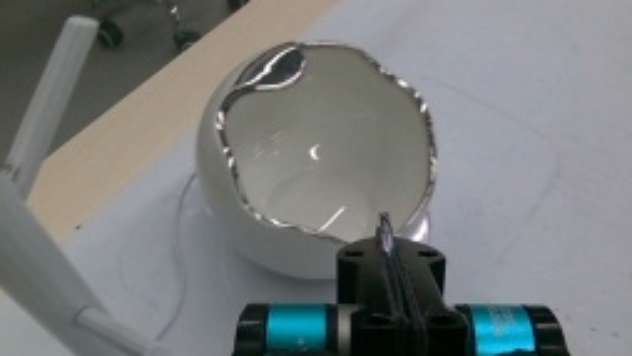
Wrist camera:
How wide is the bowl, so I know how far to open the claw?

Approximately 13.3 centimeters.

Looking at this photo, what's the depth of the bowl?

Approximately 34.5 centimeters.

